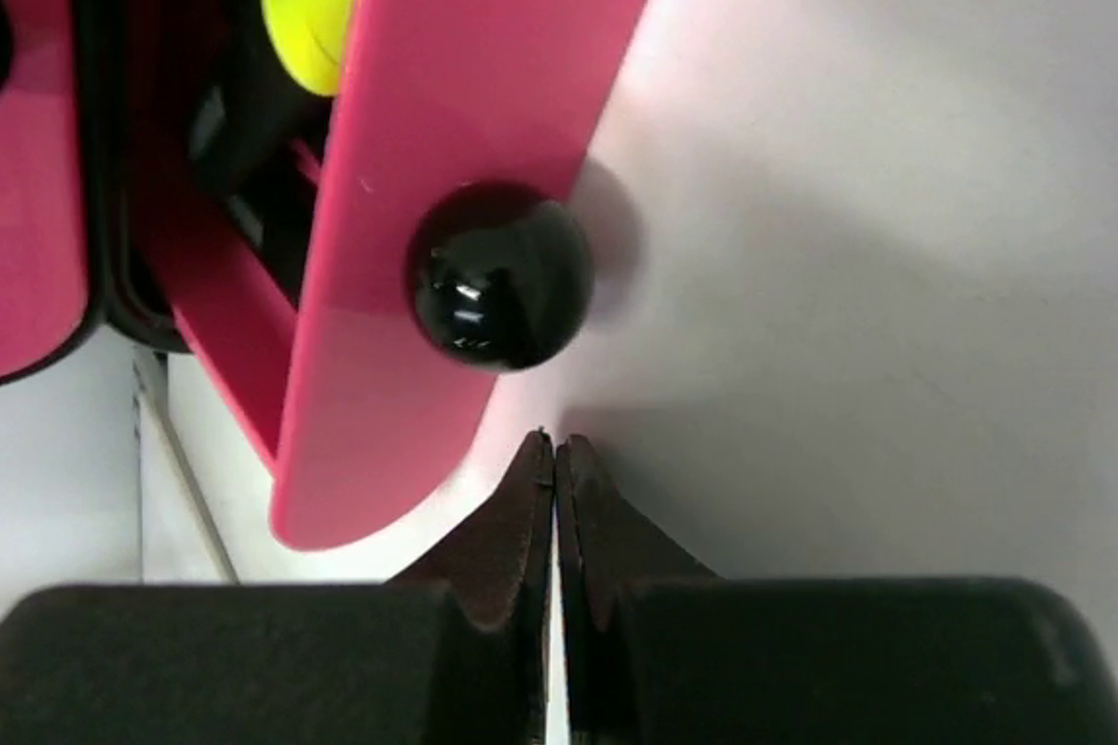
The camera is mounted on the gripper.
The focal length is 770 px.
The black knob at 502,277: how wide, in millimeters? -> 28 mm
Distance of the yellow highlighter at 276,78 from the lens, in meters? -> 0.144 m
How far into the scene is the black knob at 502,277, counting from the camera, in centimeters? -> 11.2 cm
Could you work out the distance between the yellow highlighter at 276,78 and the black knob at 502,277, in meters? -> 0.068 m
